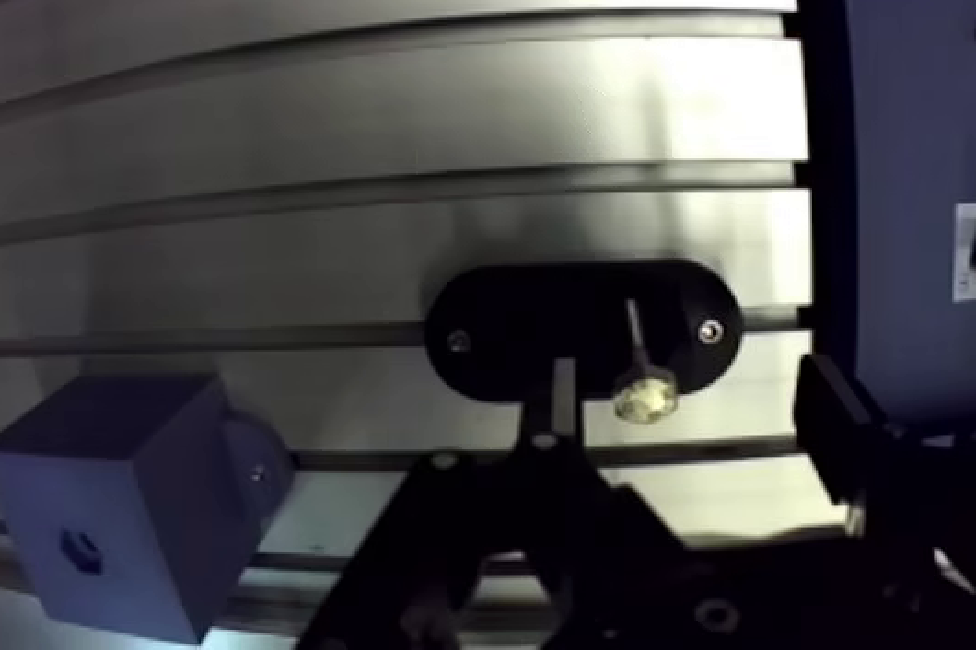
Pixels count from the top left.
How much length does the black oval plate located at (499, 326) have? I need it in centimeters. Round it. 10 centimeters.
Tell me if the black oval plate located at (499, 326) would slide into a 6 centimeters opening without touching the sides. Yes.
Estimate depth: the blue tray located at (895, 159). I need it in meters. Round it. 0.21 meters.
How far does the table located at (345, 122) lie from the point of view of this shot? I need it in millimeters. 217 millimeters.
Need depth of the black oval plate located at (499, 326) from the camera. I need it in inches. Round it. 9 inches.
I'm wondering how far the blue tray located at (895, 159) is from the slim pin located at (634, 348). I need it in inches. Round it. 4 inches.
